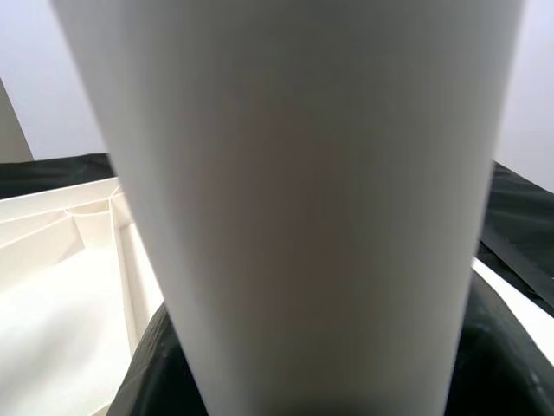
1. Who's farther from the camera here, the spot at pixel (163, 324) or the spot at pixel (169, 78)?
the spot at pixel (163, 324)
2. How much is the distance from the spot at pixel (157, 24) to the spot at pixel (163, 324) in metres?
0.050 m
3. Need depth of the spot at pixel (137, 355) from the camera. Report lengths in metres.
0.061 m
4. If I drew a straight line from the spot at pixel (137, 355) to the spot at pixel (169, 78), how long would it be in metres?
0.047 m
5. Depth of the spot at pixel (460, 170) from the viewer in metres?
0.048 m
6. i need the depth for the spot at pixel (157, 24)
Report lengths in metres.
0.039 m
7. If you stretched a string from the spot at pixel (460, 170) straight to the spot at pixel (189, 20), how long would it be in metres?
0.039 m
